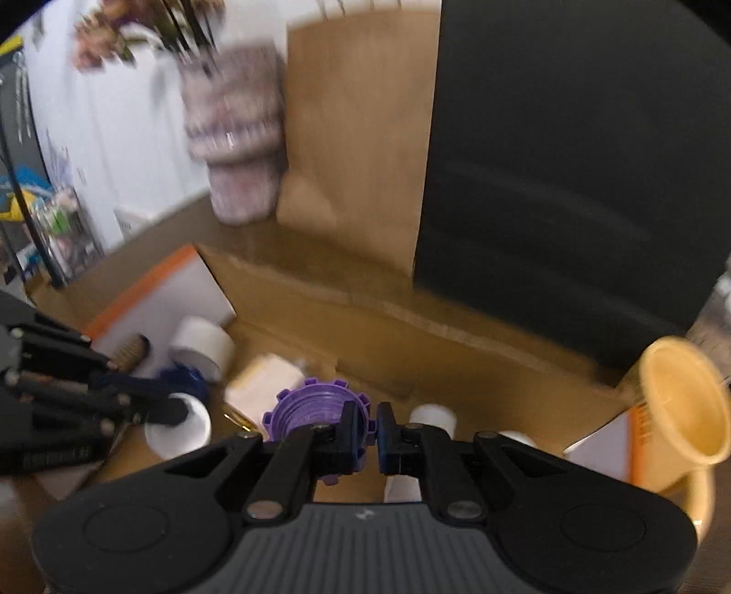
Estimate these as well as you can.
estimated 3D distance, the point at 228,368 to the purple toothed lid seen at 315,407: 0.11 meters
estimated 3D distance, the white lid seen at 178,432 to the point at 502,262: 0.27 meters
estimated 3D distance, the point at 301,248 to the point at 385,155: 0.14 meters
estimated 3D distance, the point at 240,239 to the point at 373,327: 0.27 meters
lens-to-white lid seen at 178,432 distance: 0.18 meters
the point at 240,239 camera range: 0.39 meters
